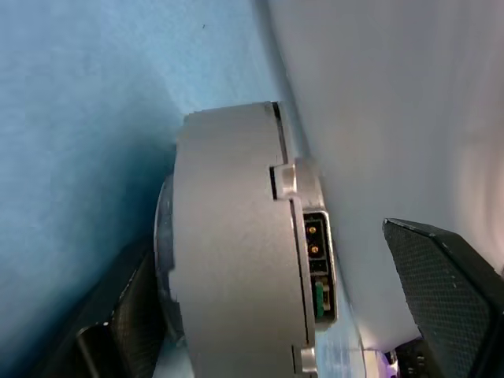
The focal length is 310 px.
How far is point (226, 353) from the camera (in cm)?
7.3
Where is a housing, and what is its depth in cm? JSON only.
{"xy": [235, 245], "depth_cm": 7.0}
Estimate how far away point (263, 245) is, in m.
0.070
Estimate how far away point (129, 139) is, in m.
0.114
